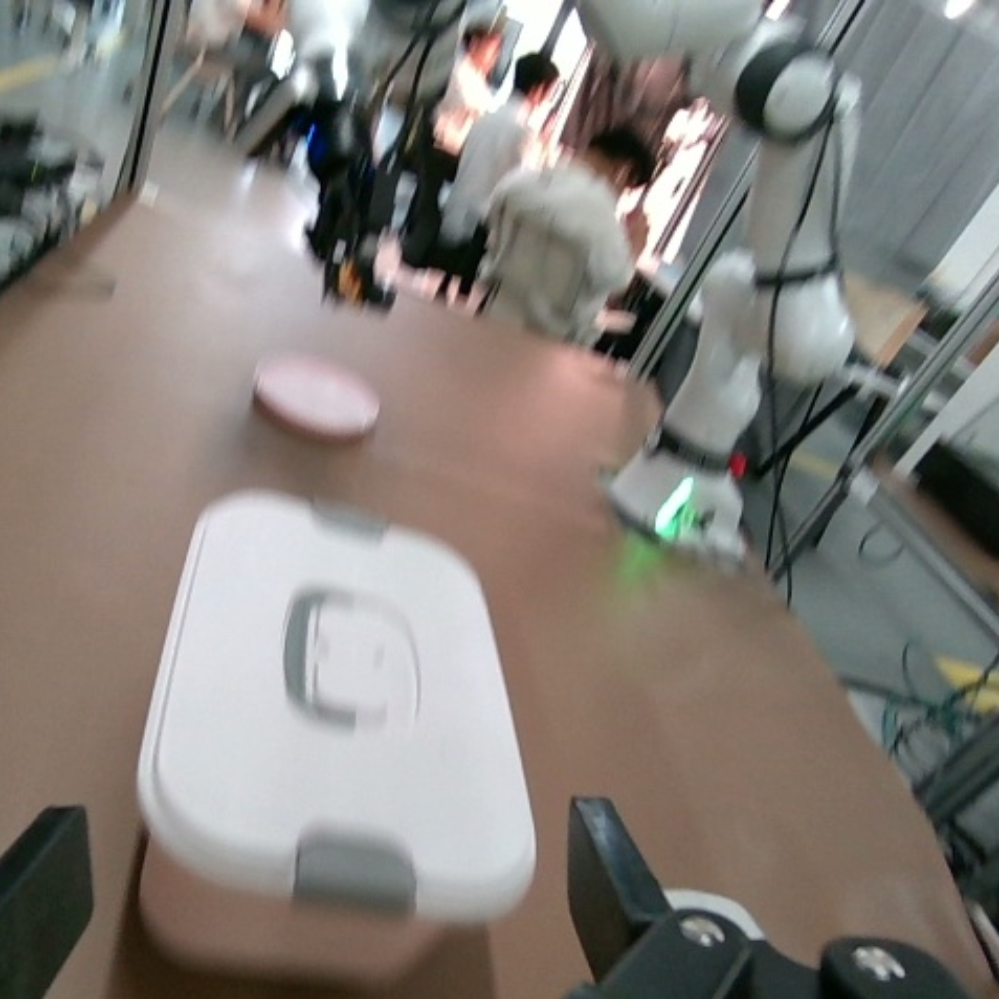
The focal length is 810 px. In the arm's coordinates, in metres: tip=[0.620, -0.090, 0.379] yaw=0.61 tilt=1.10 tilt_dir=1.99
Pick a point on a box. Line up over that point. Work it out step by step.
Box: pixel (338, 711)
Spot straight below the gripper: below the picture
Error right in the picture ≈ 0.066 m
Error up in the picture ≈ 0.249 m
Picture right, in the arm's axes = (cos(yaw), sin(yaw)) = (cos(0.61), sin(0.61)) = (0.820, 0.573)
Picture up, in the arm's axes = (-sin(yaw), cos(yaw)) = (-0.573, 0.820)
Move = error right × picture right + error up × picture up = 0.066 × (0.820, 0.573) + 0.249 × (-0.573, 0.820) = (-0.089, 0.242) m
New position = tip + move = (0.620, -0.090) + (-0.089, 0.242) = (0.531, 0.152) m
Distance to move = √((-0.089)² + 0.242²) = 0.258 m
Lined up before the move (within 0.02 m)? 0.258 ≥ 0.02, so no
